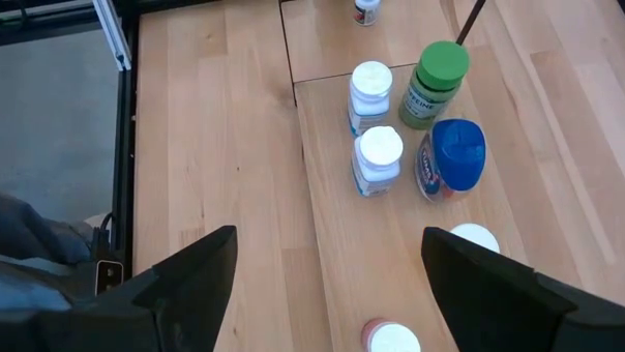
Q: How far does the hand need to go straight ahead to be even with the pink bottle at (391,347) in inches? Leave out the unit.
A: 4
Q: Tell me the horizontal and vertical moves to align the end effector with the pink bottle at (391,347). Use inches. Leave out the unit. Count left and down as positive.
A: [-2, 6]
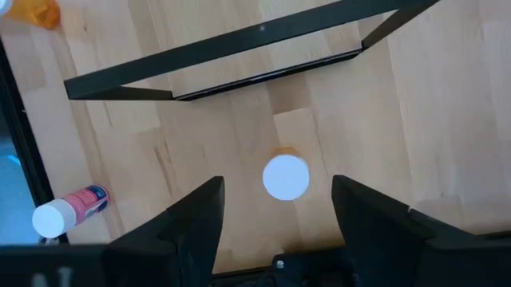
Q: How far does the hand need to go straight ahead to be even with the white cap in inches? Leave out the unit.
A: 6
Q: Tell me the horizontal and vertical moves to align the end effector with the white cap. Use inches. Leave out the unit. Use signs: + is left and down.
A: [9, 5]
